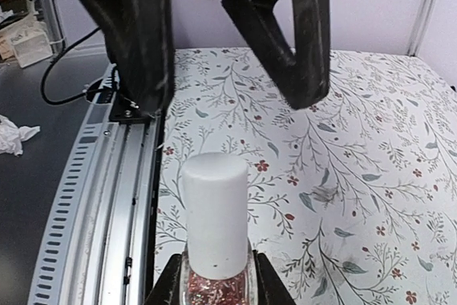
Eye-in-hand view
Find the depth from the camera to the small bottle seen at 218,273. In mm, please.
66 millimeters or so.
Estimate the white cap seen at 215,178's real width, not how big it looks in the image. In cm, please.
About 1.5 centimeters, judging by the image.
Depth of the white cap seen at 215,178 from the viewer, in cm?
Close to 5.9 centimeters.
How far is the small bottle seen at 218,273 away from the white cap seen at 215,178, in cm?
Roughly 2.9 centimeters in a straight line.
